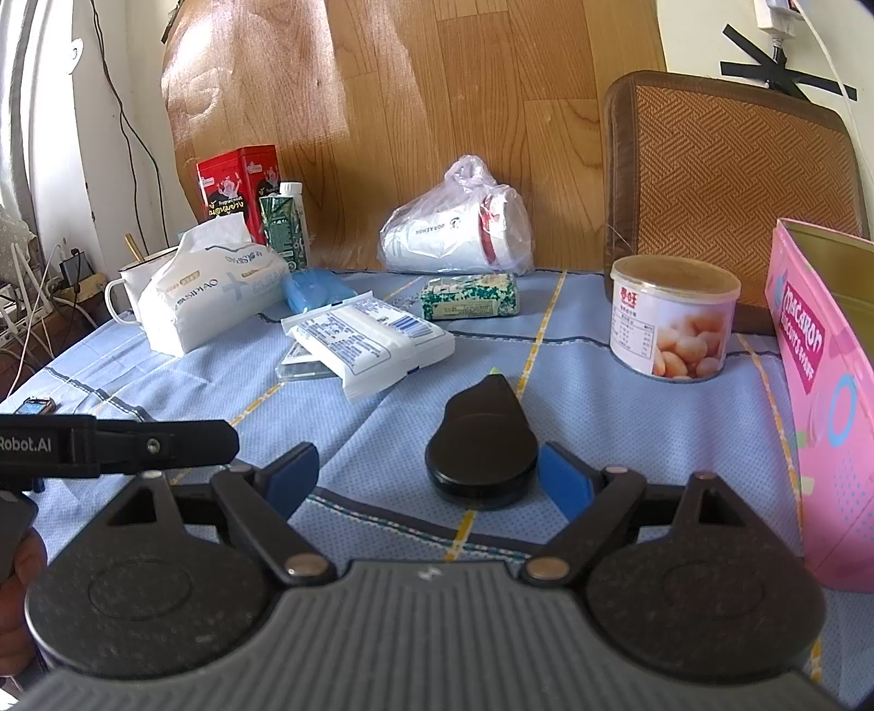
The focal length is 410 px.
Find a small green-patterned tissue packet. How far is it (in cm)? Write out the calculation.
Location: (470, 298)
Edges: (420, 300), (518, 292)
Size in pixels = sqrt((518 - 420)^2 + (300 - 292)^2) = 98 px
Actual size: about 7.7 cm
Distance from the camera = focal length * actual size / size in pixels = 410 * 7.7 / 98 = 32.2 cm
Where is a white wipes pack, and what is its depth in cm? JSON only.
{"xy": [372, 341], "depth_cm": 25.6}
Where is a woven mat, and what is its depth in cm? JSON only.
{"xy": [731, 180], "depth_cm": 32.6}
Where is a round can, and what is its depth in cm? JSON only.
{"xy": [674, 323], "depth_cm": 19.9}
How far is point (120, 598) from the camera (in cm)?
3.9
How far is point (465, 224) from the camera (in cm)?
39.9
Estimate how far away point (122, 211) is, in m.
0.634
